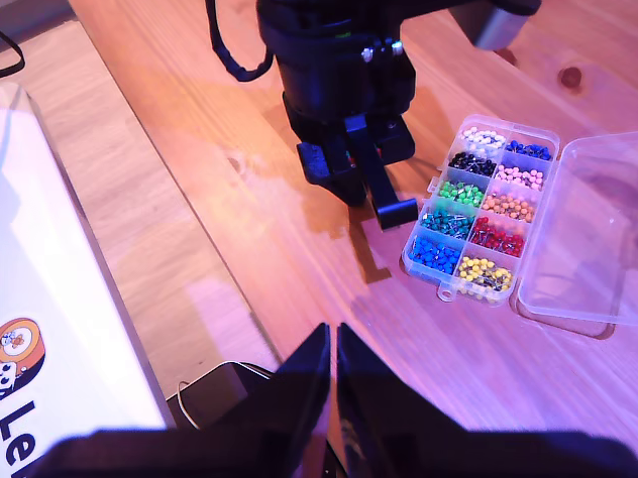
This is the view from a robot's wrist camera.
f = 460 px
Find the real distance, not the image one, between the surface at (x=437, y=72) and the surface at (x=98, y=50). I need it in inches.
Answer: 12.8in
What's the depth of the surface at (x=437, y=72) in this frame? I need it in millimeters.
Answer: 370mm
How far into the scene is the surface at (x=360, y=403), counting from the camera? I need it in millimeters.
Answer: 88mm
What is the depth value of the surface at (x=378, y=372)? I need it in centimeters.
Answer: 9.9cm
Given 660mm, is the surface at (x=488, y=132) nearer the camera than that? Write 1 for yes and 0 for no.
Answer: 1
